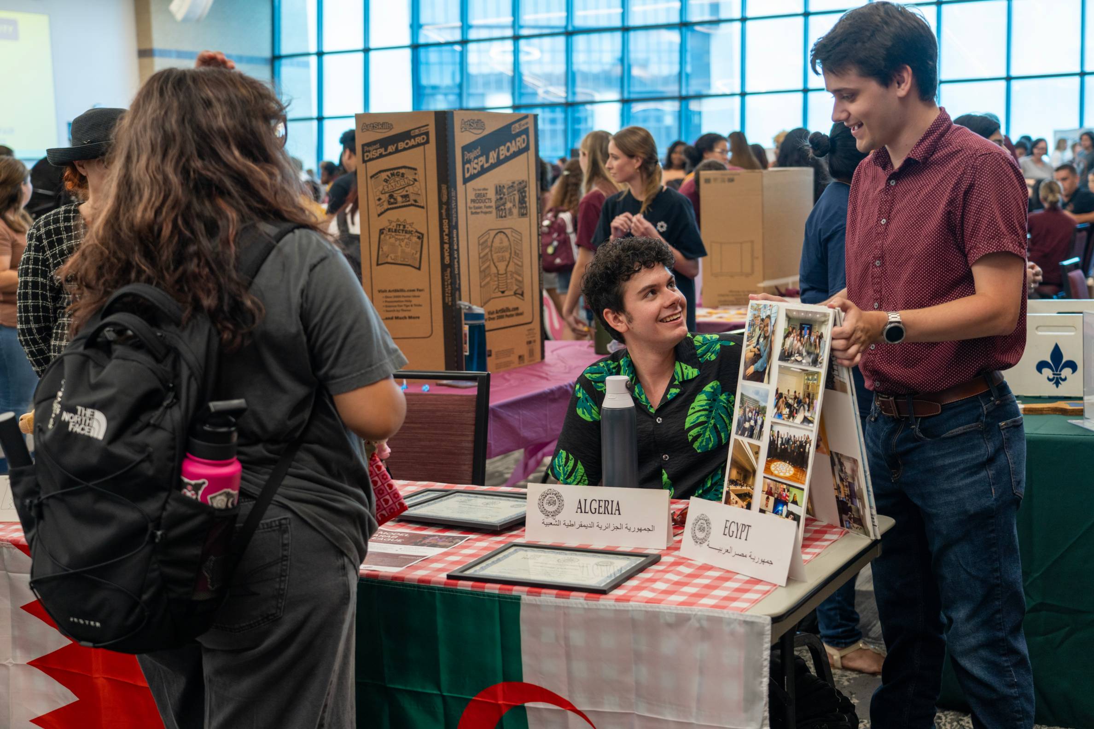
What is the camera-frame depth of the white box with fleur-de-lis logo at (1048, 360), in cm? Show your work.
Edges: (1043, 312), (1043, 396)
Real span across the view: about 21.4 cm
Span in the image = 396 - 312 = 84 px
Focal length: about 970 px
Depth = focal length * real span / span in the image = 970 * 21.4 / 84 = 247.1 cm
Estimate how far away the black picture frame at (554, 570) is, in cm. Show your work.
Edges: (447, 577), (659, 555)
Real span across the view: about 33.2 cm
Span in the image = sqrt((659 - 447)^2 + (577 - 555)^2) = 213 px
Depth = focal length * real span / span in the image = 970 * 33.2 / 213 = 151.2 cm
